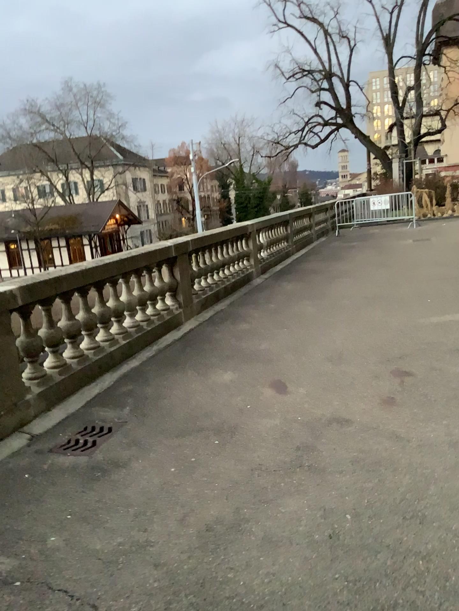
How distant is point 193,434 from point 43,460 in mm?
1006

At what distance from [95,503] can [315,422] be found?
1463 mm

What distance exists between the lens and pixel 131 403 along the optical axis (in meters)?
4.12

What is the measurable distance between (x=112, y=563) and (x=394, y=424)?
1.85 meters

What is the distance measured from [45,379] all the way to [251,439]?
1967 millimetres

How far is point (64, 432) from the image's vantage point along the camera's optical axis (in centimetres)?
377

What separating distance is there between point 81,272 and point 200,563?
3246 millimetres

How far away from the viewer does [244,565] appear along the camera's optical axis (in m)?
2.06

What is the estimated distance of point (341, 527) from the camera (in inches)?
88.6

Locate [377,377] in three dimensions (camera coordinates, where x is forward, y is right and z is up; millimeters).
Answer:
(3980, 1175, -618)

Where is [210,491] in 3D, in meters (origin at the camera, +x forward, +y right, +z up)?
(2.67, -0.10, -1.02)

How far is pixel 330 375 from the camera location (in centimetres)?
416

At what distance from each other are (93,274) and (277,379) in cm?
207

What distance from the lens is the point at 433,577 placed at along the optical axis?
1.91 m

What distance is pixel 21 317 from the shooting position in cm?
392

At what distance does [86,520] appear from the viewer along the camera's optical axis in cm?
258

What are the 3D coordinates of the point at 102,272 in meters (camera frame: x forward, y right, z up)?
(4.98, -1.24, 0.26)

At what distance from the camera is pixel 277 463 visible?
2.88 metres
